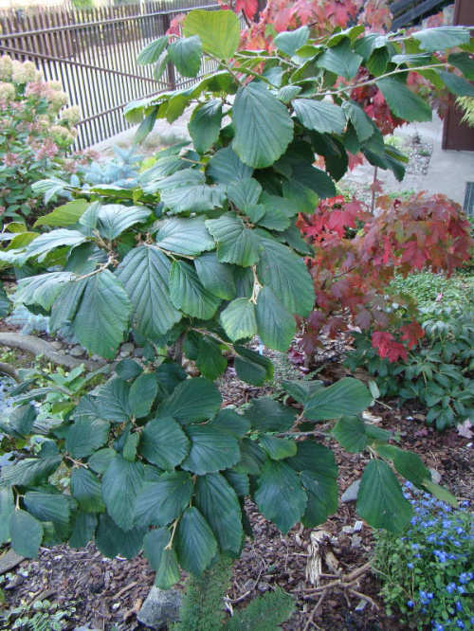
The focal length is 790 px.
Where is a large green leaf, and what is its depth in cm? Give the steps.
Position in the image: (148, 291)
Endpoints: (138, 247), (158, 335)
Apparent size = √((158 - 138)² + (335 - 247)²) = 90 px
Physical size ≈ 11.1 cm
Depth = focal length × physical size / apparent size = 790 × 11.1 / 90 = 97.4 cm
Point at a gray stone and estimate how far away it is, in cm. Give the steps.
Position in the image: (160, 608)
Endpoints: (145, 624), (177, 590)
Apparent size = √((177 - 145)² + (624 - 590)²) = 47 px
Physical size ≈ 8.6 cm
Depth = focal length × physical size / apparent size = 790 × 8.6 / 47 = 144.6 cm
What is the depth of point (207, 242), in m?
0.976
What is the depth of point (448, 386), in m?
1.938
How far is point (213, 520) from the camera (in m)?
1.047
